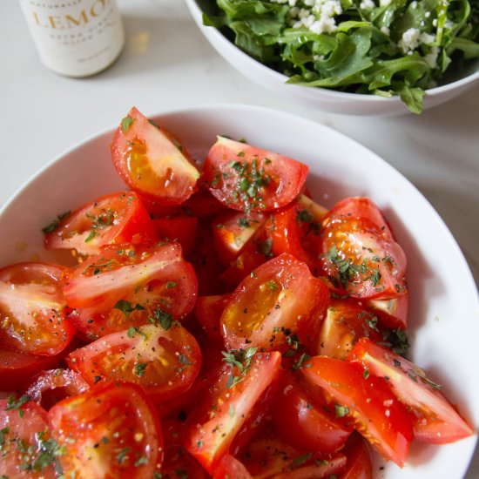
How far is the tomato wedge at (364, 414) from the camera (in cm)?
37.8
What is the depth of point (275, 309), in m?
0.40
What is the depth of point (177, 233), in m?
0.43
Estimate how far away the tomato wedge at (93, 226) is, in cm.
43.2
